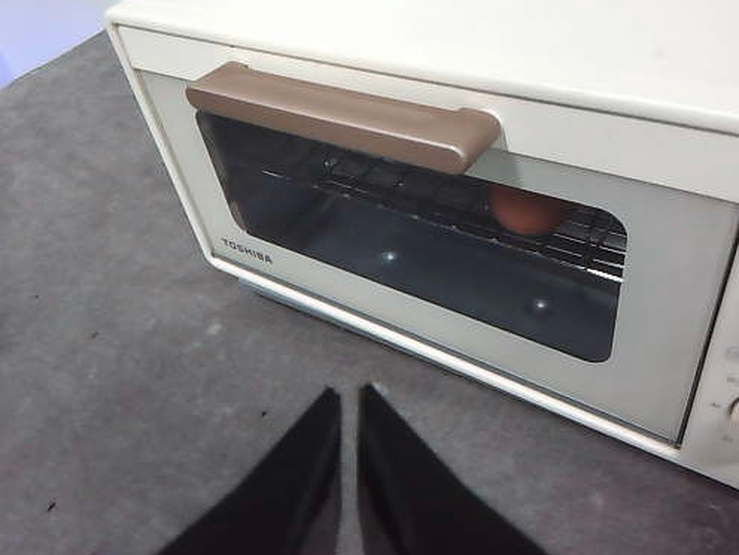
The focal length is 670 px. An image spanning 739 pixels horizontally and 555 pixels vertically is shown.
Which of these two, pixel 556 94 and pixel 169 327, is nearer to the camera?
pixel 556 94

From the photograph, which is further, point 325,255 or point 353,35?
point 325,255

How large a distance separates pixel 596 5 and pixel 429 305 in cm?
15.9

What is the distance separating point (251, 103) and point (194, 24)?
2.36 inches

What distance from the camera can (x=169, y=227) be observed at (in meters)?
0.53

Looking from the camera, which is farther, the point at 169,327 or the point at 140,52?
the point at 169,327

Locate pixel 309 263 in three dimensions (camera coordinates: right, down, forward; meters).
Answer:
(-0.035, -0.008, 0.390)

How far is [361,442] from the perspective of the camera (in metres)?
0.10

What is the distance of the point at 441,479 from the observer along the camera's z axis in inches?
3.47

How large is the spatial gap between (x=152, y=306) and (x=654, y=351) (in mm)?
325

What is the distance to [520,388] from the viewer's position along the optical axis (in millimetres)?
343

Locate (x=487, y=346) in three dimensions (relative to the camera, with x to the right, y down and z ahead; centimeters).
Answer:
(5.9, 3.4, 33.8)

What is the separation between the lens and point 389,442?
0.322ft

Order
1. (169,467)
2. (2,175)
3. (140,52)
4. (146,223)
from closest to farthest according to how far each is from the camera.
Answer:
(140,52), (169,467), (146,223), (2,175)

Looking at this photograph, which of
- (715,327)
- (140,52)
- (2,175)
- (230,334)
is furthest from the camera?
(2,175)

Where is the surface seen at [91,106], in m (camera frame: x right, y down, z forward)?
(-0.292, -0.179, 0.690)

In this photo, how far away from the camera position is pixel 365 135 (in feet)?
0.79

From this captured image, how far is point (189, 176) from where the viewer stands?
0.39 meters

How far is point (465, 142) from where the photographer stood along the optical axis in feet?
0.74

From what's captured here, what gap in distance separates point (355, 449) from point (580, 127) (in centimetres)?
21.5

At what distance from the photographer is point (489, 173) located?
0.26 m

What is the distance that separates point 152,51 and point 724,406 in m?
0.29

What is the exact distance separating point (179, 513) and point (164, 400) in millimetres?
75
